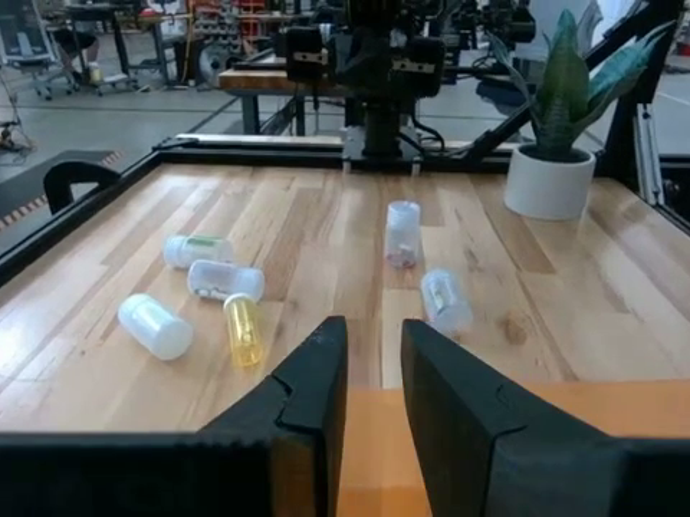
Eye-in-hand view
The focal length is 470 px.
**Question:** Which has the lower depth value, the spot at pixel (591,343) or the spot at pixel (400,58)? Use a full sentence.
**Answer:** From the camera's viewpoint, the closer of the spot at pixel (591,343) and the spot at pixel (400,58) is the spot at pixel (591,343).

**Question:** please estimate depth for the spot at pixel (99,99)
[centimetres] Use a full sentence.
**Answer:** The camera depth at the spot at pixel (99,99) is 529.7 cm.

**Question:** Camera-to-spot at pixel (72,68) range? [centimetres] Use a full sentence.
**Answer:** From the lens, the spot at pixel (72,68) is about 538.8 cm away.

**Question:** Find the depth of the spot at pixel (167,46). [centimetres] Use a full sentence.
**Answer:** The estimated depth of the spot at pixel (167,46) from the camera is 536.2 cm.

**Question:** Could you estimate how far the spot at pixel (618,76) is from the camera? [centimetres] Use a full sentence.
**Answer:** The camera is separated from the spot at pixel (618,76) by 54.4 cm.

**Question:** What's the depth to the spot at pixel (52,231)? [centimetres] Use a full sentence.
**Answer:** Along the camera's viewing axis, the spot at pixel (52,231) is 54.2 cm out.

